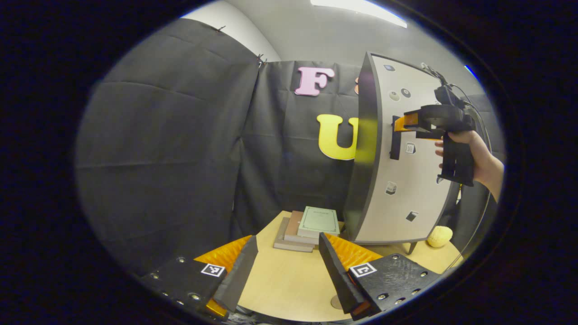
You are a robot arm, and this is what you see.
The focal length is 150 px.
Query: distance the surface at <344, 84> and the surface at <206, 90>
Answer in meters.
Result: 0.856
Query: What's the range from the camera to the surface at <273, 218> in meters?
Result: 0.994
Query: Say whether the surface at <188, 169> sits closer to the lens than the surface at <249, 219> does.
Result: yes
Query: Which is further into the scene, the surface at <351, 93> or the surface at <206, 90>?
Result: surface at <351, 93>
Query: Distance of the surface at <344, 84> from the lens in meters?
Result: 0.779
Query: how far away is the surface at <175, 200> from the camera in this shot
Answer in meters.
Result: 0.545
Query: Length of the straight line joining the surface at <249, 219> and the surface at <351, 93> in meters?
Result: 1.294
